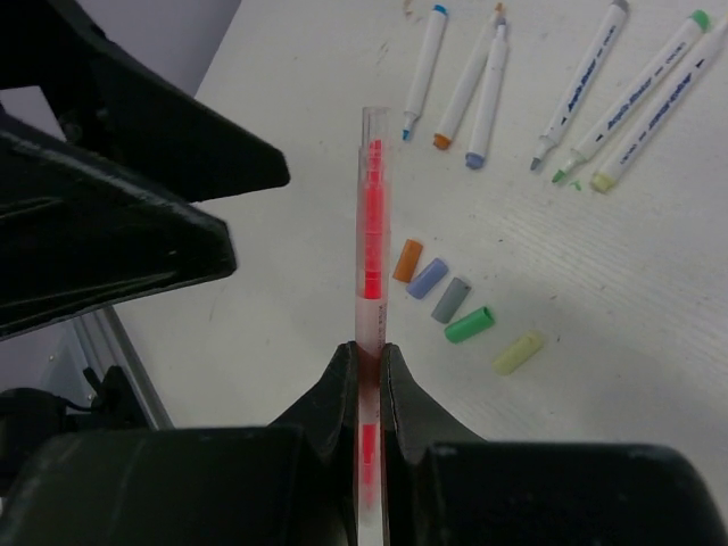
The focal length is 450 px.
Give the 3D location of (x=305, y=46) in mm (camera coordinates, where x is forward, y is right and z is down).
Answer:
(463, -71, -244)

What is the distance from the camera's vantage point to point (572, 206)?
26.5cm

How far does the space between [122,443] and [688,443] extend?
0.823ft

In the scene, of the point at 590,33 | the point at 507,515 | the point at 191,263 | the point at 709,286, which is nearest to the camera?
the point at 507,515

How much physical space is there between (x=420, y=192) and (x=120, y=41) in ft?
1.528

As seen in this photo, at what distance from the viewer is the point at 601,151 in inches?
10.29

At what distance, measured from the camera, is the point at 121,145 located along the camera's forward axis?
0.157 metres

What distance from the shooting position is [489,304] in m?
0.283

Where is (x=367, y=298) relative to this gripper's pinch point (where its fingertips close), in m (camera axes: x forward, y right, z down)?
(-0.021, 0.000, -0.013)

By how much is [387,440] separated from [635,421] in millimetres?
203

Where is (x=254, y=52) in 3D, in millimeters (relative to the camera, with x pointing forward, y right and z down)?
(524, -140, -268)

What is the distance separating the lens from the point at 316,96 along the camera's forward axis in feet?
1.426

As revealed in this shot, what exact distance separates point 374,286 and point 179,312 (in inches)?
16.97

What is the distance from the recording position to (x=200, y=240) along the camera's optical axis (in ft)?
0.315

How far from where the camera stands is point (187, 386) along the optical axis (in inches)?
18.03

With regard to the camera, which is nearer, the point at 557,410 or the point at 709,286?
the point at 709,286

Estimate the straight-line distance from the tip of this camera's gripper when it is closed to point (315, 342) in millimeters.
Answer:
222

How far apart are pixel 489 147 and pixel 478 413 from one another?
177mm

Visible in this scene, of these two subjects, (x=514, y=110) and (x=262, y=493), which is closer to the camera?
(x=262, y=493)

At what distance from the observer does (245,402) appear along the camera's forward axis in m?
0.401

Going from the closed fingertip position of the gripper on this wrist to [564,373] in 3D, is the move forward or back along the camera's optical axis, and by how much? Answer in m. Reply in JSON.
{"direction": "forward", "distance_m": 0.098}

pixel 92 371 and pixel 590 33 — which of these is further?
pixel 92 371

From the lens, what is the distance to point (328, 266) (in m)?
0.375

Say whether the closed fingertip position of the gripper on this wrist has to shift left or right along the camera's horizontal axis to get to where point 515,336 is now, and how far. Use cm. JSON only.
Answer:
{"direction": "right", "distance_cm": 8.7}

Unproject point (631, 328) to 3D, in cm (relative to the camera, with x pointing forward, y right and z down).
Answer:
(23.3, 13.6, 2.5)

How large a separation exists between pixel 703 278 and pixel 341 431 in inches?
8.73

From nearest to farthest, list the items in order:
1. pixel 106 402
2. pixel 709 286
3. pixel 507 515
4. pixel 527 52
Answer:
pixel 507 515
pixel 709 286
pixel 527 52
pixel 106 402
